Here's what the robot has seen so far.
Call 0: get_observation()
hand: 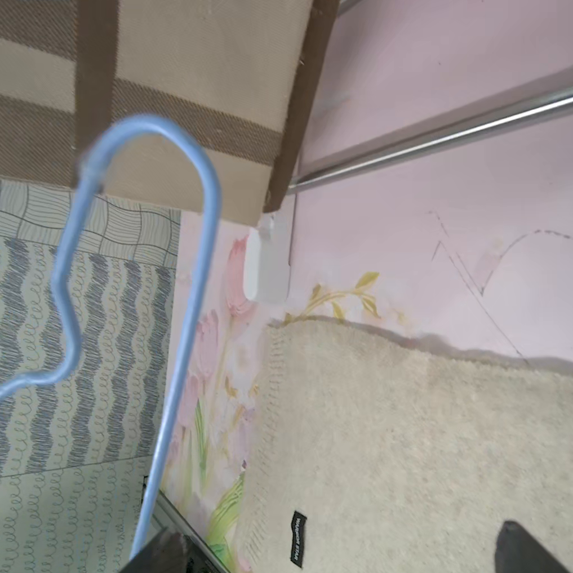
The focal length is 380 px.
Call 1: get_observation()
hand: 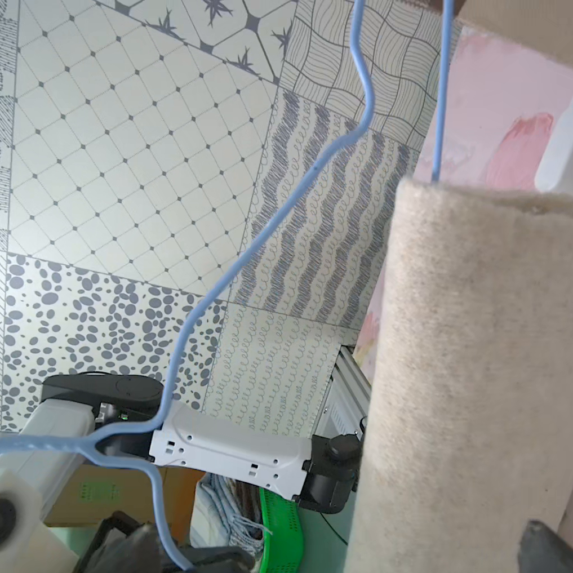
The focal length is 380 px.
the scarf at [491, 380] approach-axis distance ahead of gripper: 0.09 meters
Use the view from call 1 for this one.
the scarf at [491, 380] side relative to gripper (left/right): right
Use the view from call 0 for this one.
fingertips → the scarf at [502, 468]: 0.19 meters
